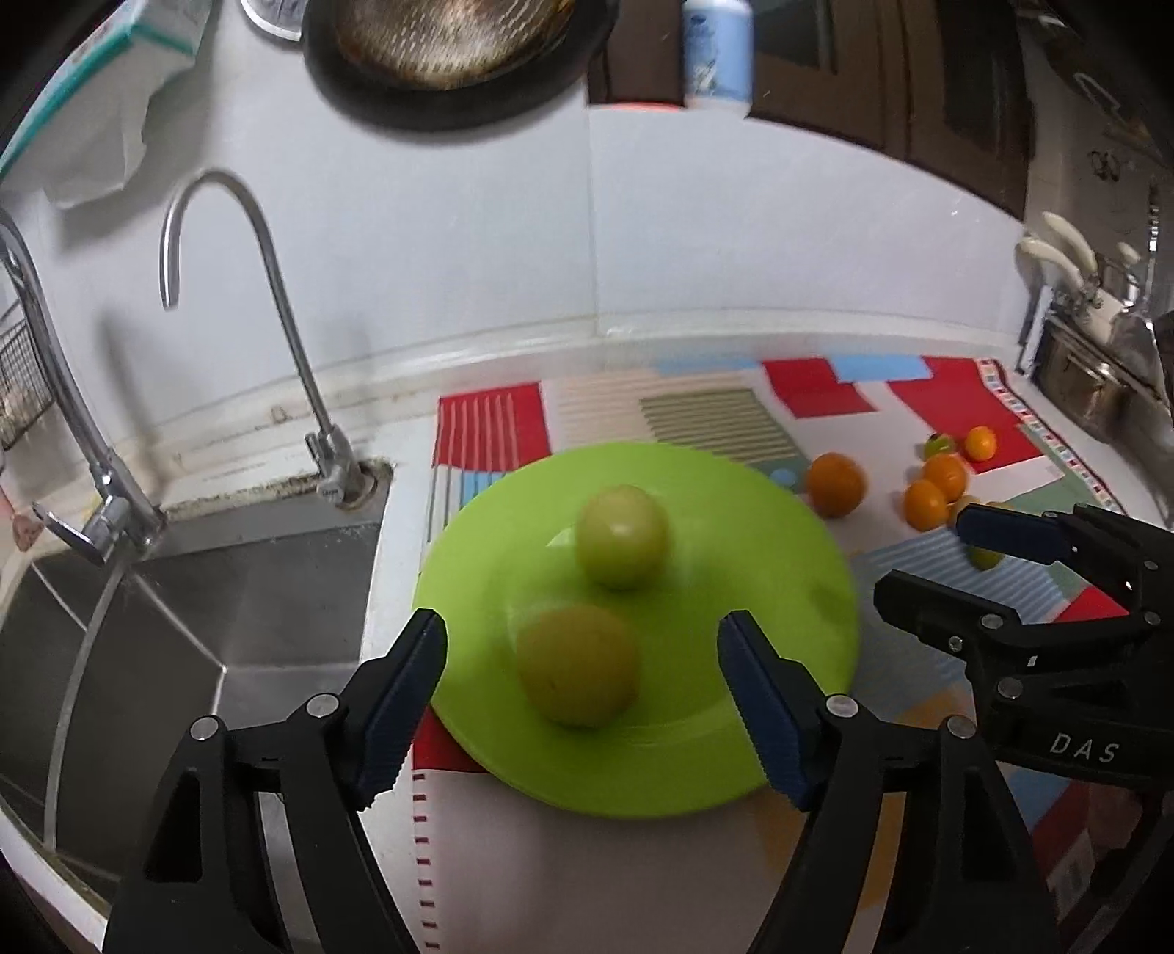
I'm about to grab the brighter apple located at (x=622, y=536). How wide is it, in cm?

4.4

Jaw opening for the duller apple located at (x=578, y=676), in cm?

4.6

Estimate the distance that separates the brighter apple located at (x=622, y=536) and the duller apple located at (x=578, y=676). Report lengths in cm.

7.2

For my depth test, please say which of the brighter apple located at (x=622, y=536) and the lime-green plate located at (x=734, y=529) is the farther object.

lime-green plate

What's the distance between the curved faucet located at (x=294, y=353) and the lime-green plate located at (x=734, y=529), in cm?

29.8

